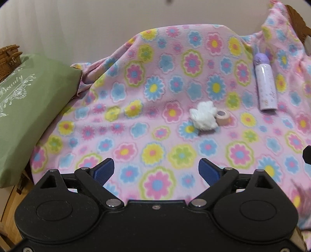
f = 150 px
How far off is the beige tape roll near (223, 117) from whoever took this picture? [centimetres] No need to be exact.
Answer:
That's 35 cm.
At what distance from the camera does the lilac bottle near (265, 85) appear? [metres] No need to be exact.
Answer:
I'd say 0.34 m.
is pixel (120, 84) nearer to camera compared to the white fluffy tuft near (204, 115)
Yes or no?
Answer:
no
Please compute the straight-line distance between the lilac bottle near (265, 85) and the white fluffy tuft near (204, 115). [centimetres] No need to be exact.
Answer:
My estimate is 24 cm.
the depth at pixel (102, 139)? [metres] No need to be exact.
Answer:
That's 0.37 m.
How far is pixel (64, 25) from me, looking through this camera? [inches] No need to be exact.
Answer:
Looks like 14 in.
